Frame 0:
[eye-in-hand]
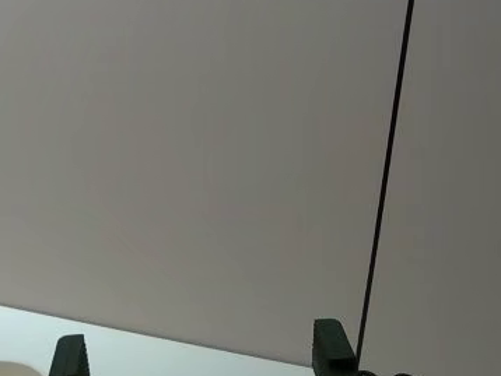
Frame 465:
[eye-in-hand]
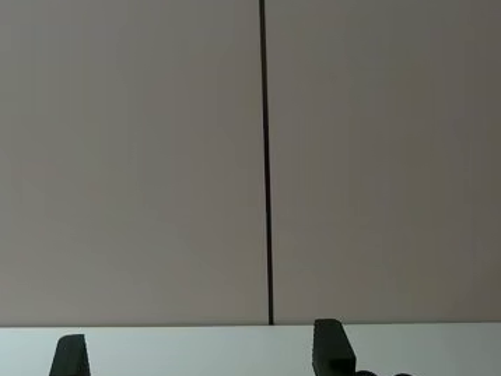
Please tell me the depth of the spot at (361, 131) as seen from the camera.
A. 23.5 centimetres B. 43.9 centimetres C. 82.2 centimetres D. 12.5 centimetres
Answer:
B
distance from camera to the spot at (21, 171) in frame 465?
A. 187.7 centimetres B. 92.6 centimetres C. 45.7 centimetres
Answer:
C
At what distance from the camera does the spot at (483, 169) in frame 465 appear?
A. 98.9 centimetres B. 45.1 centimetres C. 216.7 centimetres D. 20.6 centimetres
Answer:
B
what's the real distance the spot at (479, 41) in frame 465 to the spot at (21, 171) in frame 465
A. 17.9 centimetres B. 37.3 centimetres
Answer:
B
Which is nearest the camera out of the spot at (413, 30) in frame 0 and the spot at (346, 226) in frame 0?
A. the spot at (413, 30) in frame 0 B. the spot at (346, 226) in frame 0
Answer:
A
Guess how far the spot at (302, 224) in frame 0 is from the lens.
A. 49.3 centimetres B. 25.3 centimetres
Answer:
A
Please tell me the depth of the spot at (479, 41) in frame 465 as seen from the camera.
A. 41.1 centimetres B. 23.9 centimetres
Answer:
A
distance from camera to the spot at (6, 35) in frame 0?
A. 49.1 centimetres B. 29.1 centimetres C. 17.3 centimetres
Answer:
A
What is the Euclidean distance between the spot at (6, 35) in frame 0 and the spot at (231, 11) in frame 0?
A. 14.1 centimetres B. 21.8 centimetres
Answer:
B
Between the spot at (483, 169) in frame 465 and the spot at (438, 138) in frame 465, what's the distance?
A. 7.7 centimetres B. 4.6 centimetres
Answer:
B
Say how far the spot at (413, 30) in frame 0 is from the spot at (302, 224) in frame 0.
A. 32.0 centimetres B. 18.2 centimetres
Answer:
B
